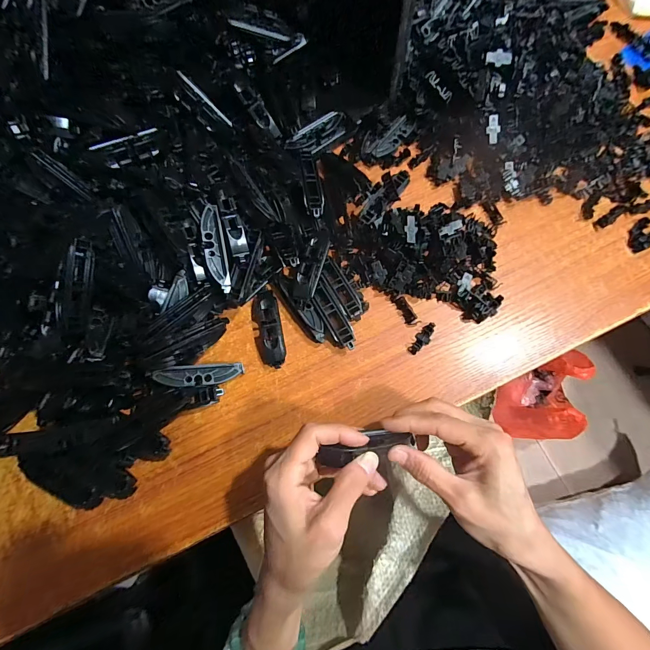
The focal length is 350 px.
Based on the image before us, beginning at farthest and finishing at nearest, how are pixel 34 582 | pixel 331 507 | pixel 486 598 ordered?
pixel 486 598
pixel 34 582
pixel 331 507

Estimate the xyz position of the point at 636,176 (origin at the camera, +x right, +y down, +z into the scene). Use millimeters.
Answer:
(328, -156, 367)

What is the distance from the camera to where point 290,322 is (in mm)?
348

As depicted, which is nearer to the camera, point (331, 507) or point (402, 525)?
point (331, 507)

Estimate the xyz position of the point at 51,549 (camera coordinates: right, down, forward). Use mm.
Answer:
(-230, 189, 293)

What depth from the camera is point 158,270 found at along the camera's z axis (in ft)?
1.072

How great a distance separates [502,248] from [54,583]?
19.83 inches

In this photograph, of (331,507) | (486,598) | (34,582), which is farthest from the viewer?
(486,598)

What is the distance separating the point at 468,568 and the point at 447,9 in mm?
617

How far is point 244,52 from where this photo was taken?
1.215ft

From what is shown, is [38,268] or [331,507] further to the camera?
[38,268]

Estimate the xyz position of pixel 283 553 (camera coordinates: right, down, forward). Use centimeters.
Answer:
(-2.7, 14.5, 22.2)

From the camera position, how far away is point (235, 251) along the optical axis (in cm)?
31.5

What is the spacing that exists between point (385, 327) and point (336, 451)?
0.140m

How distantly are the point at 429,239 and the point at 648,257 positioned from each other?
8.87 inches

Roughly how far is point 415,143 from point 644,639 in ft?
1.563

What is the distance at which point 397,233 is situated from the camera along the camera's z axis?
331mm

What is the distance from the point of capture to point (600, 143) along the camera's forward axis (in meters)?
0.366

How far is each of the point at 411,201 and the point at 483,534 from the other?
308 mm

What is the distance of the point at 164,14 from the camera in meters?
0.336

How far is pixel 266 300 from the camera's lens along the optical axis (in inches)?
13.21

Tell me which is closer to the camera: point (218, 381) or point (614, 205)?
point (218, 381)

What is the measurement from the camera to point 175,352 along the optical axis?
0.303 metres
